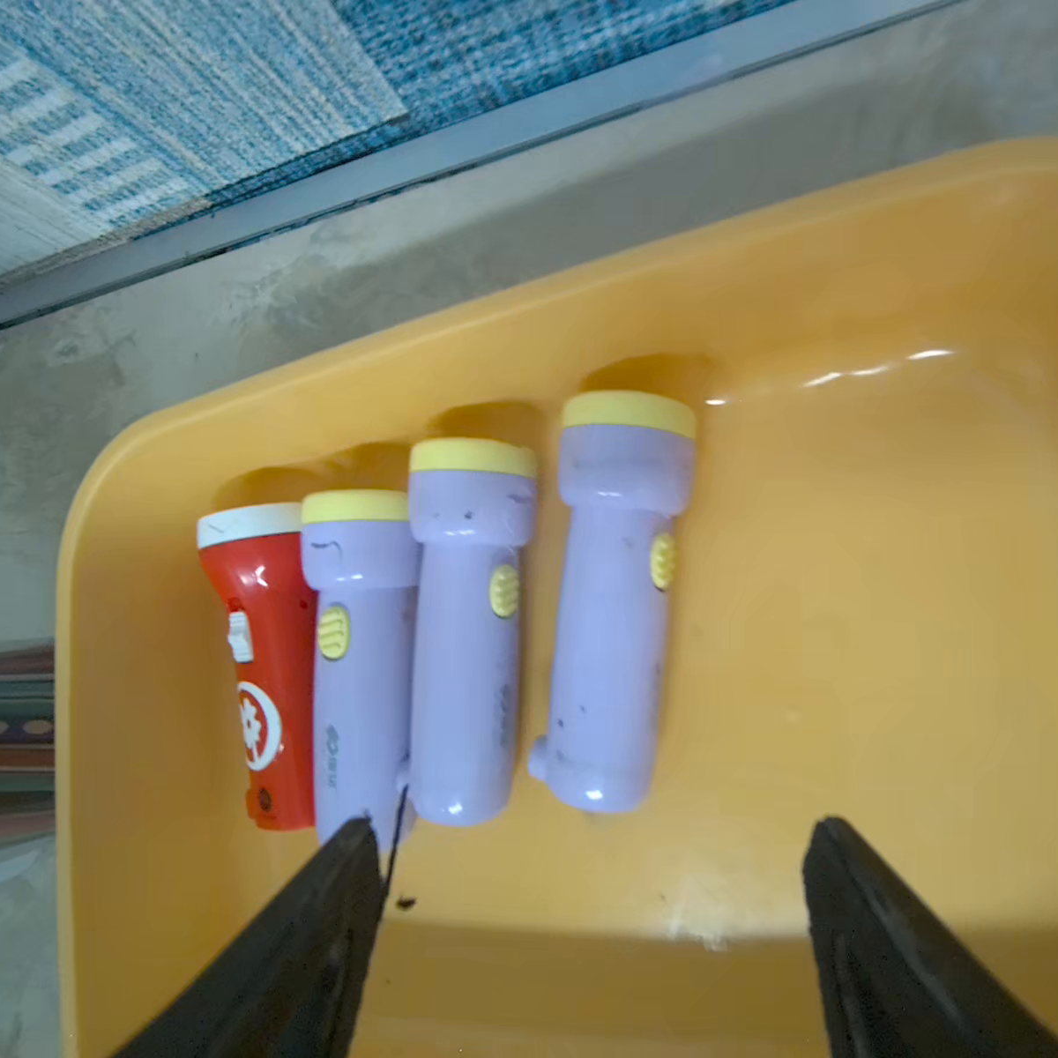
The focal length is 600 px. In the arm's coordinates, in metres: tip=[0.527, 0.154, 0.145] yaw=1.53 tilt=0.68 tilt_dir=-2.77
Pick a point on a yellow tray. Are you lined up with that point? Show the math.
Yellow tray: pixel (1048, 626)
Where the gripper would land if lowered vertically: (704, 731)
Gap right in the picture ≈ 0.106 m
Gap up in the picture ≈ 0.035 m
Picture right, in the arm's axes = (cos(yaw), sin(yaw)) = (cos(1.53), sin(1.53)) = (0.041, 0.999)
Picture up, in the arm's axes = (-sin(yaw), cos(yaw)) = (-0.999, 0.041)
Move = gap right × picture right + gap up × picture up = 0.106 × (0.041, 0.999) + 0.035 × (-0.999, 0.041) = (-0.031, 0.107) m
New position = tip + move = (0.527, 0.154) + (-0.031, 0.107) = (0.496, 0.261) m
Length of the move = √((-0.031)² + 0.107²) = 0.111 m
Lined up (within 0.02 m)? 0.111 ≥ 0.02, so no
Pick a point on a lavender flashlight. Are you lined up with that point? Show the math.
Lavender flashlight: pixel (625, 457)
Where the gripper would land if lowered vertically: (704, 731)
Gap right in the picture ≈ -0.016 m
Gap up in the picture ≈ 0.082 m
Picture right, in the arm's axes = (cos(yaw), sin(yaw)) = (cos(1.53), sin(1.53)) = (0.041, 0.999)
Picture up, in the arm's axes = (-sin(yaw), cos(yaw)) = (-0.999, 0.041)
Move = gap right × picture right + gap up × picture up = -0.016 × (0.041, 0.999) + 0.082 × (-0.999, 0.041) = (-0.083, -0.013) m
New position = tip + move = (0.527, 0.154) + (-0.083, -0.013) = (0.444, 0.141) m
Length of the move = √((-0.083)² + (-0.013)²) = 0.084 m
Lined up (within 0.02 m)? 0.084 ≥ 0.02, so no
